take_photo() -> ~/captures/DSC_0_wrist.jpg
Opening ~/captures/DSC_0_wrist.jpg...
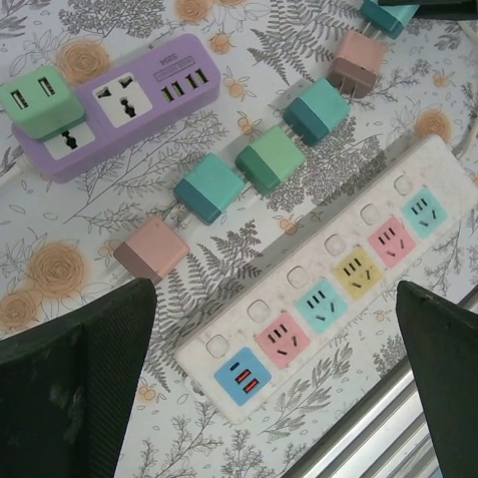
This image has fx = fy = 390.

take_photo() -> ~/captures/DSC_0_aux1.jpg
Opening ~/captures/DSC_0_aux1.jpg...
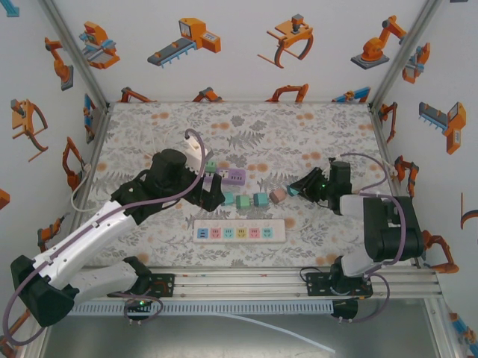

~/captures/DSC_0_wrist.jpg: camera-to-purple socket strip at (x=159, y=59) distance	12.1 inches.
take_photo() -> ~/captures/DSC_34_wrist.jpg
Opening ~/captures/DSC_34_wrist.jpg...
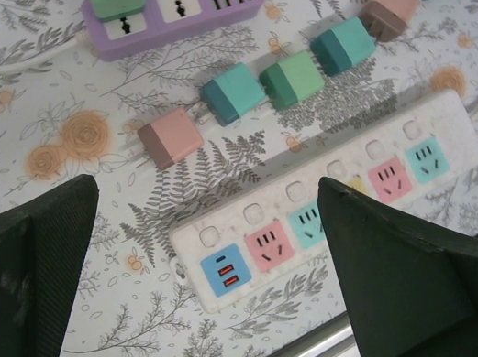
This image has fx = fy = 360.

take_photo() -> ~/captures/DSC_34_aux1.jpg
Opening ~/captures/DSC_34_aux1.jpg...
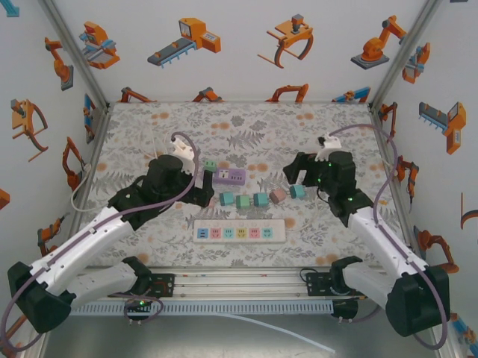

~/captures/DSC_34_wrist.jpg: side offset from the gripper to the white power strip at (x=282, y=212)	2.6 inches right.
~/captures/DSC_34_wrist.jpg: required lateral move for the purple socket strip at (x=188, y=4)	Left.
